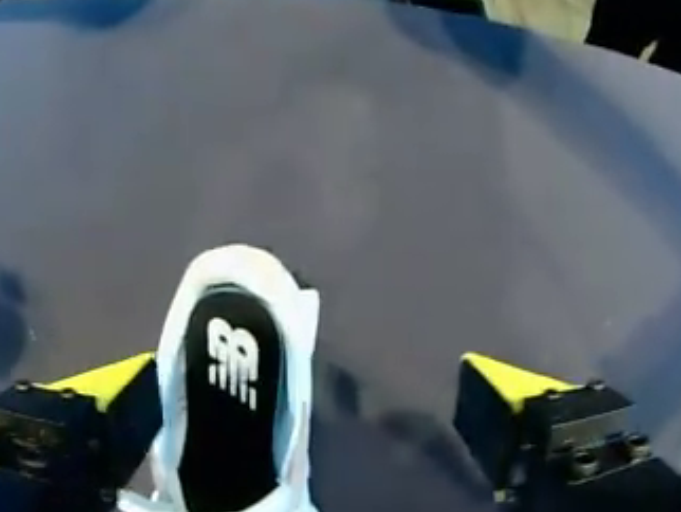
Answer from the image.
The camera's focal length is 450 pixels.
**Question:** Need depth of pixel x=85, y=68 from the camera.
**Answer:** The camera is 386 mm from pixel x=85, y=68.

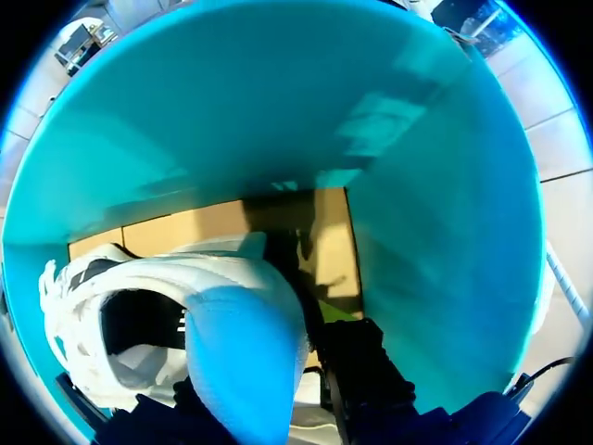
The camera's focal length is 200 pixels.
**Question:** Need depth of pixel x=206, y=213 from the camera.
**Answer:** The camera is 145 mm from pixel x=206, y=213.

